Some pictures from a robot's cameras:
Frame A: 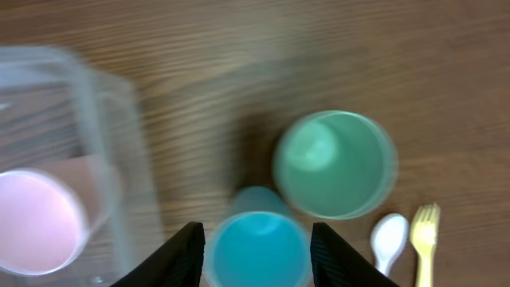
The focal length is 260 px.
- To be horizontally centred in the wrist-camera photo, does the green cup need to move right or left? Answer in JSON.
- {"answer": "left"}
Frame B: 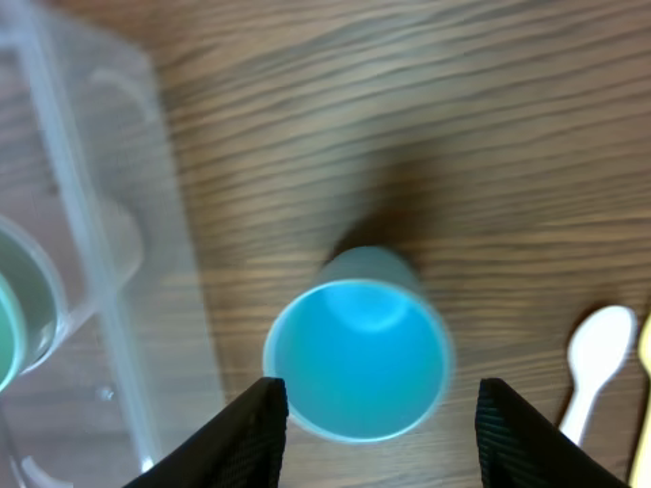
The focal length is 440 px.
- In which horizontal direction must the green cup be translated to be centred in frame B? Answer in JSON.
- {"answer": "right"}
